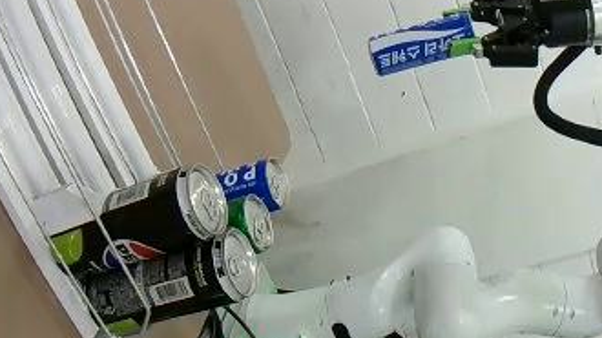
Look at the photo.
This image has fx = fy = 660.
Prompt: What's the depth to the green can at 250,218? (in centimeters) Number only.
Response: 54.2

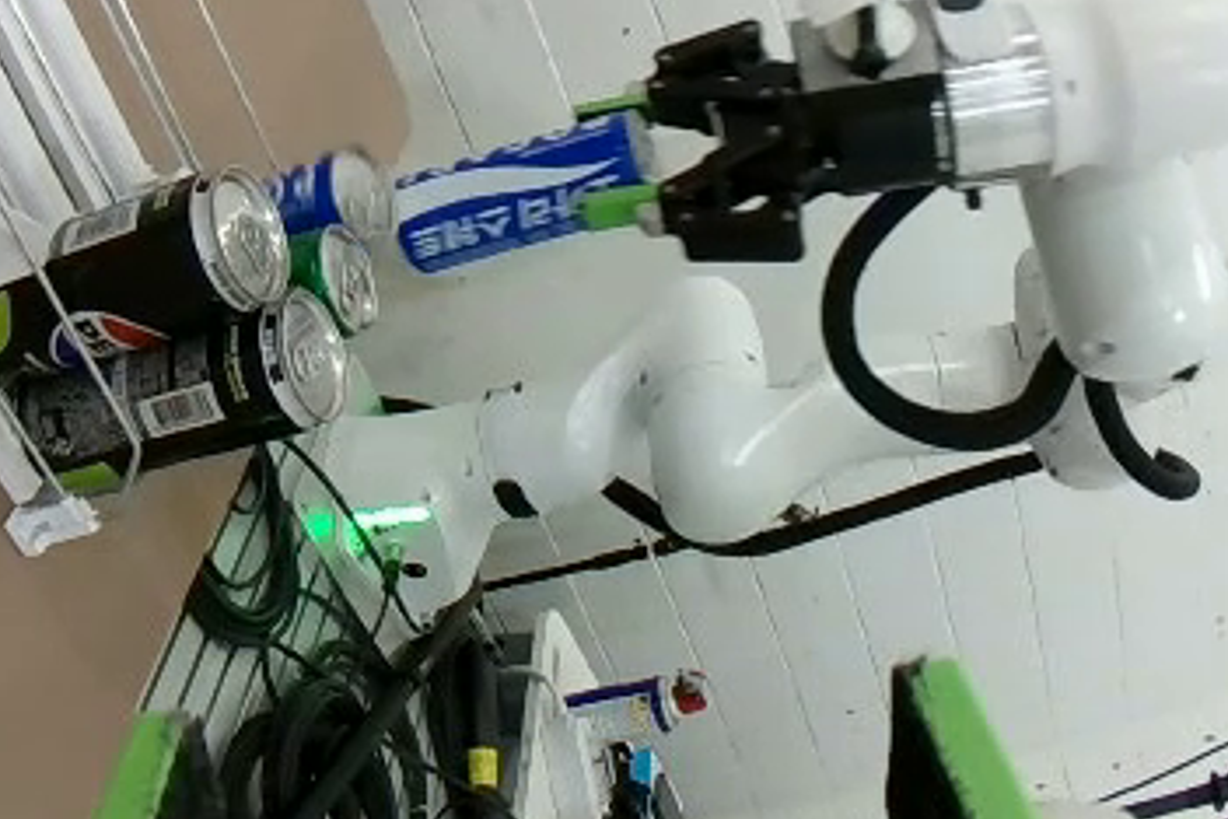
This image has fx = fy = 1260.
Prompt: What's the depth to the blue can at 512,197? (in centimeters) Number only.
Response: 61.2

